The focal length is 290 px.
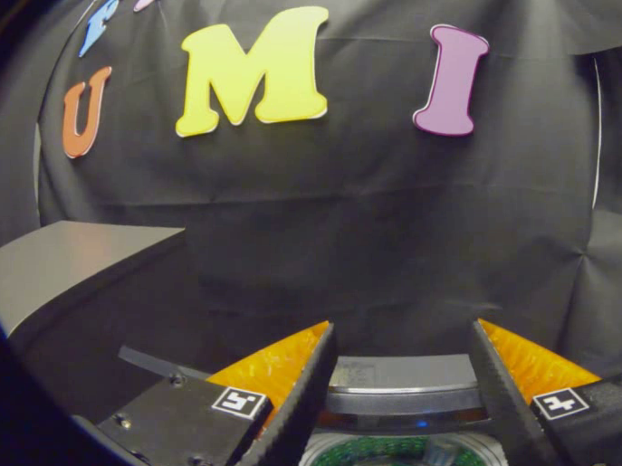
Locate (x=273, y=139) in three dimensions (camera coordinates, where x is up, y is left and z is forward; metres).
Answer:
(0.218, 0.089, 0.586)

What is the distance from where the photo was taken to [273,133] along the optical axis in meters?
0.58

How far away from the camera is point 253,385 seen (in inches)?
3.71

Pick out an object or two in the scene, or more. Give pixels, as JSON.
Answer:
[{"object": "washing machine", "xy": [401, 391]}, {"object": "small label", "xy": [358, 374]}]

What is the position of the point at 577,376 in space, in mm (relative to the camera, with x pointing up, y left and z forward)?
(-67, -88, 60)

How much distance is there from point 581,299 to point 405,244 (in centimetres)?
45.9

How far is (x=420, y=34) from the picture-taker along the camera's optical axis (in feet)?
1.47

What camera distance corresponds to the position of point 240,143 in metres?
0.60

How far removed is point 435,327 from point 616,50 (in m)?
0.95

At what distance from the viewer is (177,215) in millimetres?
694

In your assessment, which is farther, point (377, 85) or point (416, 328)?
point (416, 328)

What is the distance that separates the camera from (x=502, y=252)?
587 millimetres

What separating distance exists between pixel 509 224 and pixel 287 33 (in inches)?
28.12

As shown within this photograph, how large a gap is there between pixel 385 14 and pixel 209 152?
1.690ft

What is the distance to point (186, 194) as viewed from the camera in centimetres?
66.9

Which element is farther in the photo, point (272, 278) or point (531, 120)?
point (272, 278)

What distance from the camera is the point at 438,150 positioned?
0.56m

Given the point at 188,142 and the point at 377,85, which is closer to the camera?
the point at 377,85
